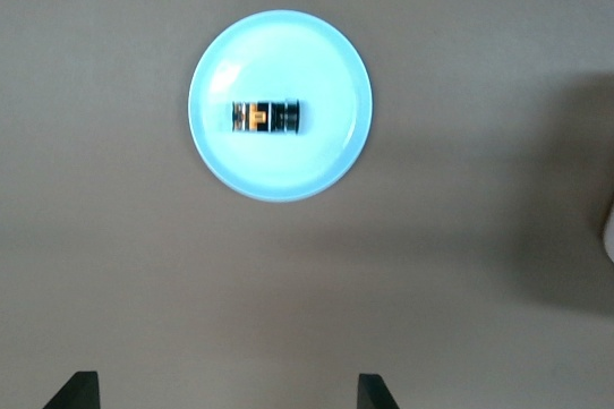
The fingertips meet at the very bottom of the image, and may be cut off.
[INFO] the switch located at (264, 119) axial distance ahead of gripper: 0.28 m.
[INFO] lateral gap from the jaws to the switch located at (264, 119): 0.02 m to the right.
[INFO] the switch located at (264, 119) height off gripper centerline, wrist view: 0.15 m up.
